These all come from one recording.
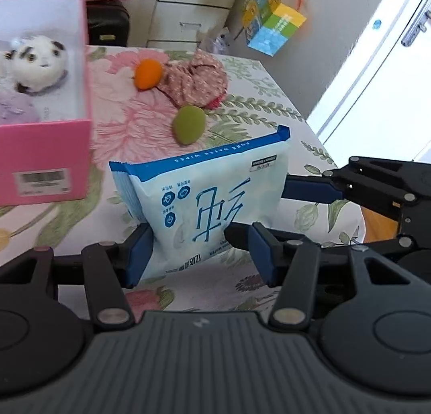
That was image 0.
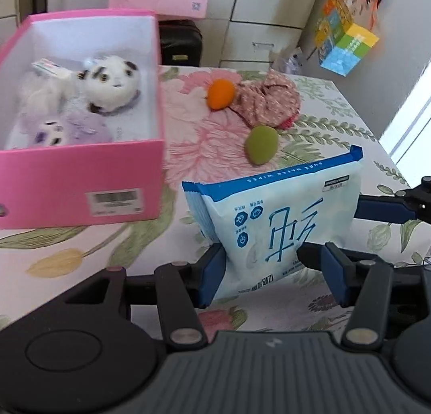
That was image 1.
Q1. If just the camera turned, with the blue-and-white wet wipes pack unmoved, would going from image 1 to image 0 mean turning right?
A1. yes

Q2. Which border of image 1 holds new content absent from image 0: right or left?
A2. left

